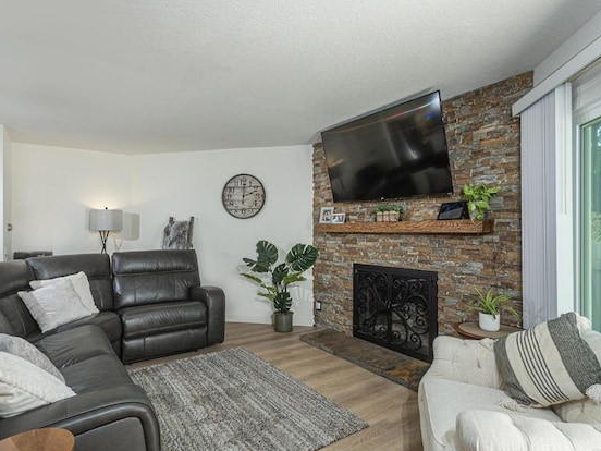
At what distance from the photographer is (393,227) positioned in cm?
330

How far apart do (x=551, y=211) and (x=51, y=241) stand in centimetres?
539

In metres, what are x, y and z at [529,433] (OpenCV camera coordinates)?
(0.70, 0.63, 1.06)

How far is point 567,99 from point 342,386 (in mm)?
2488

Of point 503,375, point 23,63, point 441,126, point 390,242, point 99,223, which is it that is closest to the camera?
point 503,375

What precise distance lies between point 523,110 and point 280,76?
1773 millimetres

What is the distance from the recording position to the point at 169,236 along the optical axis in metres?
4.67

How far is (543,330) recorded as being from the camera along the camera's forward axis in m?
1.69

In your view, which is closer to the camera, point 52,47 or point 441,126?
point 52,47

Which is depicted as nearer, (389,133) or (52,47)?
(52,47)

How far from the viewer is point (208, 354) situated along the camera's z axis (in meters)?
3.24

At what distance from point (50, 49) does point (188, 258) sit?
2.38m

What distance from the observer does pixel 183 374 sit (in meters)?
2.77

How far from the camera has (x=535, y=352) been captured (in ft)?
5.36

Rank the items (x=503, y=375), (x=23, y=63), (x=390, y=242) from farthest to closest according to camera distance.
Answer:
1. (x=390, y=242)
2. (x=23, y=63)
3. (x=503, y=375)

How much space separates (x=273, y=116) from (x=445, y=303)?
2395 millimetres

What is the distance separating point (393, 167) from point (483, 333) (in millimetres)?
1649

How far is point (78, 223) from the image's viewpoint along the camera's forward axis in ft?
14.8

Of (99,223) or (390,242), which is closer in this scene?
(390,242)

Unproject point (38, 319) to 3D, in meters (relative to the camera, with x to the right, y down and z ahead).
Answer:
(-2.09, 0.75, 2.55)

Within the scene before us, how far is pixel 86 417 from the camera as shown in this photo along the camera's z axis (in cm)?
115

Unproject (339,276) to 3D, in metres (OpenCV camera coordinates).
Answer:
(0.46, 0.61, 4.08)

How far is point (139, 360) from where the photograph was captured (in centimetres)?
303
